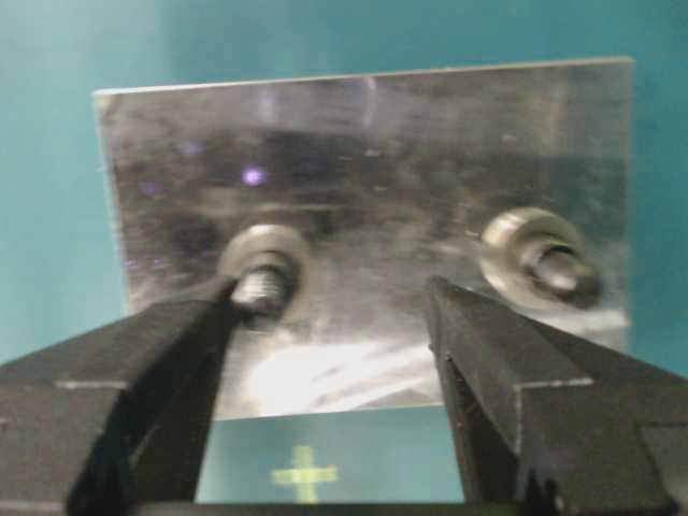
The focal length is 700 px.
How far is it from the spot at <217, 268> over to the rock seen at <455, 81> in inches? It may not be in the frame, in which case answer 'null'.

null

Judging by depth only, is the spot at <105, 468> nearer to the viewer than the shaft seen at <259, 288>? It may not be in the frame, in which case answer 'null'.

Yes.

Point to a washer. It may not be in the frame, in which case answer 'null'.

<266, 259>

